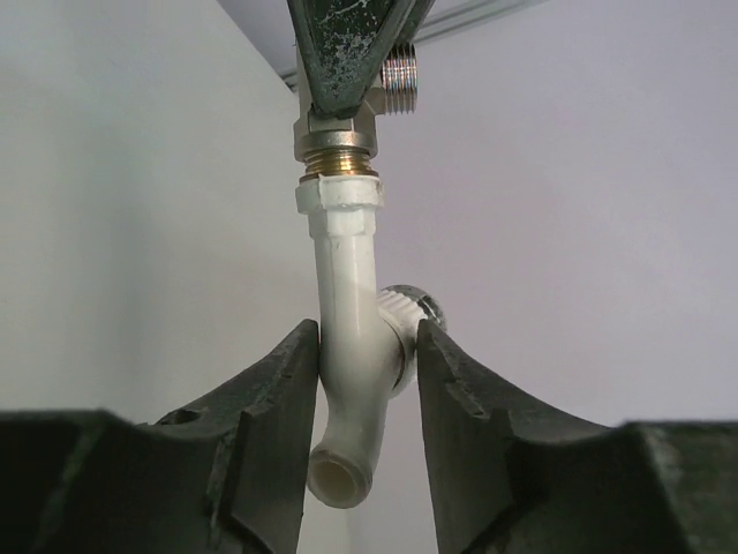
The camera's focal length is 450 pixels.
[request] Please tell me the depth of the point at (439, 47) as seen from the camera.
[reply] about 83 centimeters
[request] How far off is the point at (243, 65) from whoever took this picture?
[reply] about 70 centimeters
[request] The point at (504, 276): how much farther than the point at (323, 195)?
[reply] about 59 centimeters
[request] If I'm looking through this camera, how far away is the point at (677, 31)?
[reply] about 70 centimeters
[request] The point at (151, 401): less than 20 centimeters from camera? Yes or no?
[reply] no
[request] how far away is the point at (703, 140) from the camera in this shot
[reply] about 66 centimeters
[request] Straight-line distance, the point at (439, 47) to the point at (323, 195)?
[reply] about 82 centimeters
